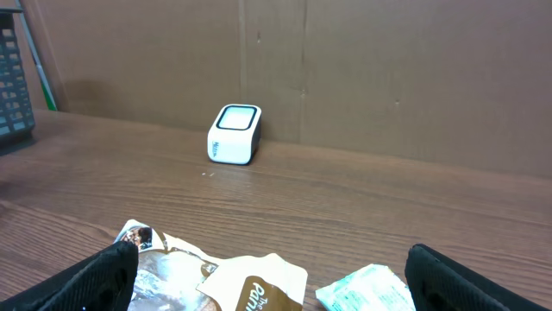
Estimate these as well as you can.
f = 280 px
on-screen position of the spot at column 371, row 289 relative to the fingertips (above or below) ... below
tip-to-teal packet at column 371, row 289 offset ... right 9 cm; down 15 cm; forward 11 cm
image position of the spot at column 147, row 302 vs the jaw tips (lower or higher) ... lower
